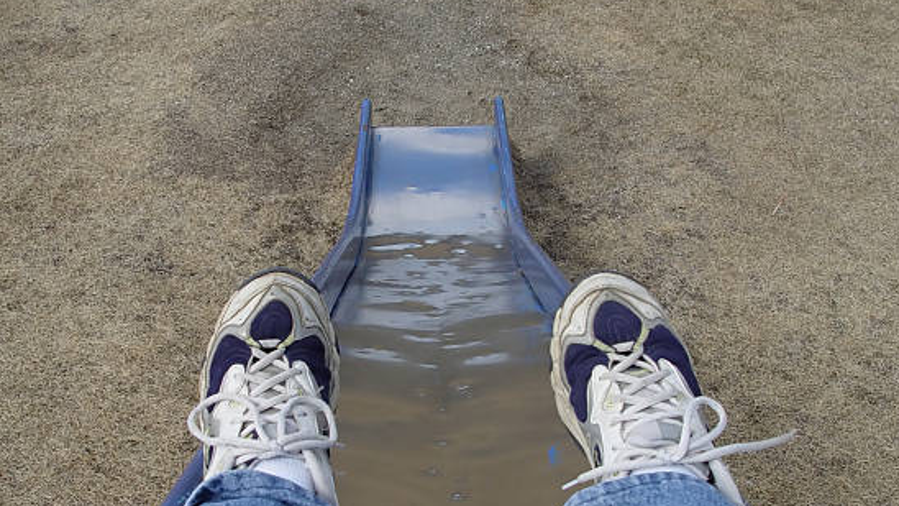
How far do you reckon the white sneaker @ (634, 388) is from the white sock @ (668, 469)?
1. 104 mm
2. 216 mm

1.

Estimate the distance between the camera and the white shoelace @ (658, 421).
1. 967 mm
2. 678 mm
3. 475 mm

1.

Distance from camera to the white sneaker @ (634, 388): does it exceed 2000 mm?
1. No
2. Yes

1.

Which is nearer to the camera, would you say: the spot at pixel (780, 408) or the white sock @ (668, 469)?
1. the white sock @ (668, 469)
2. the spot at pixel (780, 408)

1.

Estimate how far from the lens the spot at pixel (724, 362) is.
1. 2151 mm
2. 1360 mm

2.

